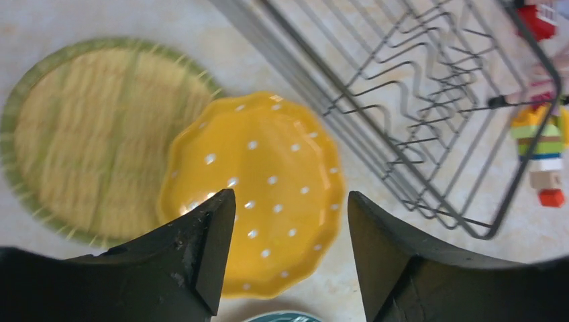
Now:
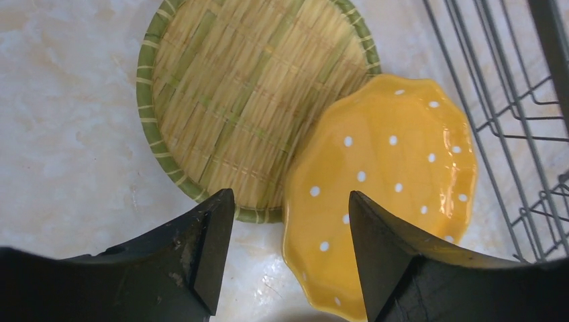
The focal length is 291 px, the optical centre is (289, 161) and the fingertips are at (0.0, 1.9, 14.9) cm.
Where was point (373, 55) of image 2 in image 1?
[214, 84]
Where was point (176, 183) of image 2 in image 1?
[67, 237]
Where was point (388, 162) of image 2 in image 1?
[255, 163]
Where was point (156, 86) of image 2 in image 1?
[23, 168]
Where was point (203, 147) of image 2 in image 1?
[86, 201]
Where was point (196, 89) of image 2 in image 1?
[64, 159]
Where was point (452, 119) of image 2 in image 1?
[297, 113]
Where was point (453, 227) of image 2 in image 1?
[334, 196]
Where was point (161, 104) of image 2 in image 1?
[33, 179]
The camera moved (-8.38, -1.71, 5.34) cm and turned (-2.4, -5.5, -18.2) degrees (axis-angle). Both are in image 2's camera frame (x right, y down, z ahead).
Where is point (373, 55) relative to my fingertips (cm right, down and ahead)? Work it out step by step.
Match in image 1: (214, 84)
Lens distortion: small
Corrected for the turn = (214, 84) rotated by (2.4, 5.5, 18.2) degrees = (271, 57)
Disparity in x = 271 − 373 = -102 px
Pixels from centre = 271 − 289 = -18 px
Depth = (focal length × move right − pixels from centre × move ahead) / disparity = (291 × (-8.38) − (-18) × 5.34) / (-102) = (-2438.58 − (-96.12)) / (-102) = -2342.46 / (-102) = 23.0 cm
Right of the camera = (x − centre x) × depth / focal length = (373 − 289) × 23.0 / 291 = 6.6 cm
Down from the camera = (y − centre y) × depth / focal length = (55 − 161) × 23.0 / 291 = -8.4 cm
Offset = (right, down, depth) − fingertips = (6.6, -8.4, 23.0) − (0.0, 1.9, 14.9) = (6.6, -10.3, 8.1) cm
Between the fingers? no
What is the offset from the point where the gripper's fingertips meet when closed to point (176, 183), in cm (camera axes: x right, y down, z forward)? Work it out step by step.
Match in image 1: (67, 237)
Lens distortion: small
Corrected for the turn = (67, 237) rotated by (2.4, 5.5, 18.2) degrees = (99, 156)
Disparity in x = 99 − 176 = -77 px
Pixels from centre = 99 − 289 = -190 px
Depth = (focal length × move right − pixels from centre × move ahead) / disparity = (291 × (-8.38) − (-190) × 5.34) / (-77) = (-2438.58 − (-1014.6)) / (-77) = -1423.98 / (-77) = 18.5 cm
Right of the camera = (x − centre x) × depth / focal length = (176 − 289) × 18.5 / 291 = -7.2 cm
Down from the camera = (y − centre y) × depth / focal length = (183 − 161) × 18.5 / 291 = 1.4 cm
Offset = (right, down, depth) − fingertips = (-7.2, 1.4, 18.5) − (0.0, 1.9, 14.9) = (-7.2, -0.5, 3.6) cm
Between the fingers? no
